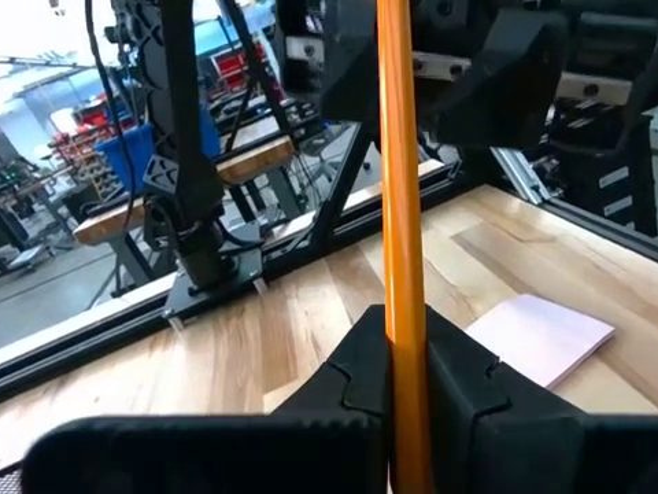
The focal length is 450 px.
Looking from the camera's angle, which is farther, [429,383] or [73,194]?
[73,194]

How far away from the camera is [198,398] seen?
40.6 centimetres

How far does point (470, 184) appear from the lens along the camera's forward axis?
56.4 centimetres

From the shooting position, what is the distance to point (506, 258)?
0.40 m

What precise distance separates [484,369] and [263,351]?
1.248 ft

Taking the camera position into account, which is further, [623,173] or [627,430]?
[623,173]

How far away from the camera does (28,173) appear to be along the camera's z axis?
4.84 meters

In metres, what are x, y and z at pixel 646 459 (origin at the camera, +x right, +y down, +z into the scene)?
(0.026, 0.017, 0.034)

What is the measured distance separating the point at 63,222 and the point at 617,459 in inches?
228.57

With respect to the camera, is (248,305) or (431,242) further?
(248,305)

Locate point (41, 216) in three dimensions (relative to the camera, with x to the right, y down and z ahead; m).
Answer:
(-3.056, -0.328, 4.991)

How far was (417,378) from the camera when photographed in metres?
0.08

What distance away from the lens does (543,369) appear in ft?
0.89

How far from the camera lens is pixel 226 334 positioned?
1.609ft

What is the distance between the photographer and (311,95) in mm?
212

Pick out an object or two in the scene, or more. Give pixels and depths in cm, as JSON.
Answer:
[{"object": "pencil", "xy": [400, 323], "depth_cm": 8.3}]

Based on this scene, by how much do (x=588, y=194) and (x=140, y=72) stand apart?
57.0 centimetres

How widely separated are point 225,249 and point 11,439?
11.42 inches
